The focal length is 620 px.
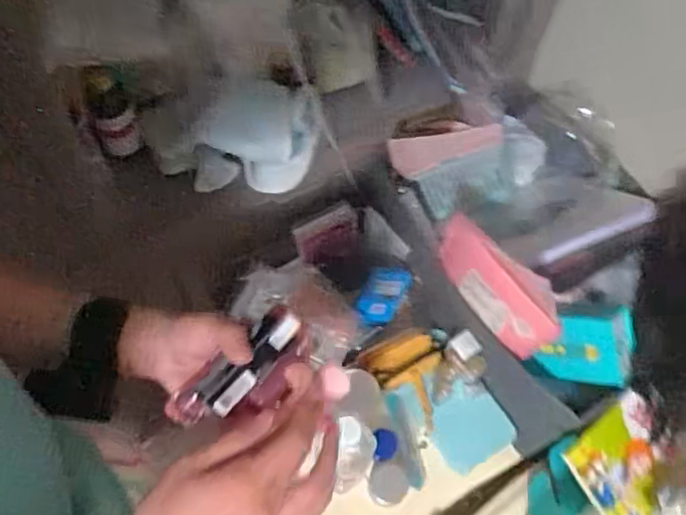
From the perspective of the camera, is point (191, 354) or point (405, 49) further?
point (405, 49)

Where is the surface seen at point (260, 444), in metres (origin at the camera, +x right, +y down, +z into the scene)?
(-0.053, 0.119, 0.391)

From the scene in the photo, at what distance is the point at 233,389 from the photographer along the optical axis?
42.8 centimetres

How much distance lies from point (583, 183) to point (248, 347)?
0.633 meters

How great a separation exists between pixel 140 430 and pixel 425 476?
0.382 m

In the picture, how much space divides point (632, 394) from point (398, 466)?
30.5 cm

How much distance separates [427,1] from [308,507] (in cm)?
62.9

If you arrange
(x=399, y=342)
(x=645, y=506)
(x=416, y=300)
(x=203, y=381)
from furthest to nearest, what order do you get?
(x=416, y=300)
(x=399, y=342)
(x=645, y=506)
(x=203, y=381)

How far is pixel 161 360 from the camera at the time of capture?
47.0 cm

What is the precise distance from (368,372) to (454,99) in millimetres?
394

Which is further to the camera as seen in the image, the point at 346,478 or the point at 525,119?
the point at 525,119

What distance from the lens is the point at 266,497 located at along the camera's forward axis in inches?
15.10

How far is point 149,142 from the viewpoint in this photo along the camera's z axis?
73.4cm

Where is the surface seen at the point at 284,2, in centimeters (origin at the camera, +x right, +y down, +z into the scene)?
(-6.8, -29.4, 70.9)

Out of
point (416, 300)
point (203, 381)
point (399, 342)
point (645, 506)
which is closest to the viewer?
point (203, 381)

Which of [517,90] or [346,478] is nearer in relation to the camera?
[346,478]

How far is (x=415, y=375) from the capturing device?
2.803 feet

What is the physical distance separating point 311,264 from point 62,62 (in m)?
0.395

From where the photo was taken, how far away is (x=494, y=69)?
0.848m

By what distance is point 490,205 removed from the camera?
35.49 inches

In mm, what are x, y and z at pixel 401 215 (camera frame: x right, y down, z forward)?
(83, -59, 864)

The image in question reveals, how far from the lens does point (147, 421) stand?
0.718 m

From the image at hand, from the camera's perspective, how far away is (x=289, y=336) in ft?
1.442
